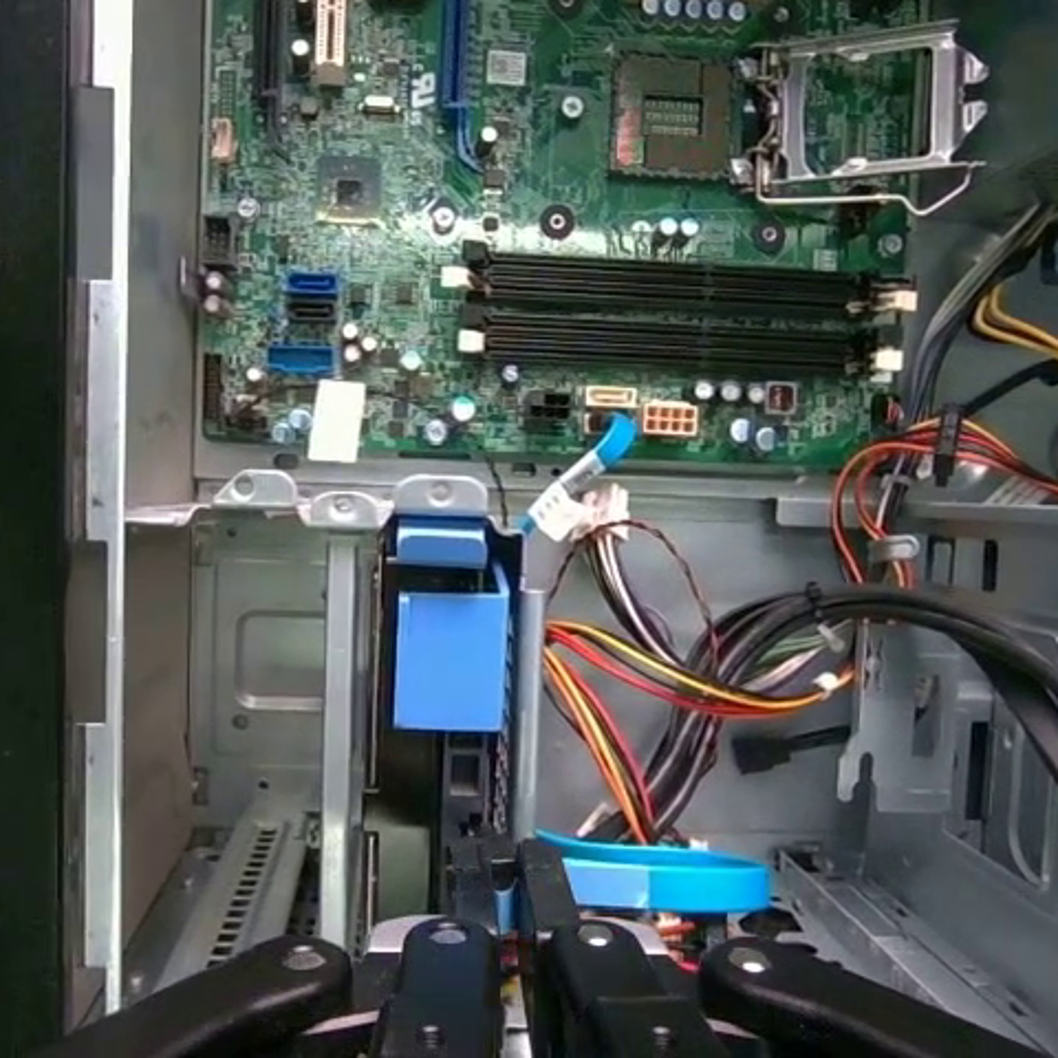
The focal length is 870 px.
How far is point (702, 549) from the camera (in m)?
0.320
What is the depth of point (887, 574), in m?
0.299
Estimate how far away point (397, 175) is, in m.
0.296
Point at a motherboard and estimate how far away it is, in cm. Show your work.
Pixel: (483, 210)
Edge pixels: (203, 233), (904, 233)
Apparent size = 904 - 203 = 701 px
Actual size ≈ 24.3 cm
Depth = focal length * actual size / apparent size = 870 * 24.3 / 701 = 30.2 cm
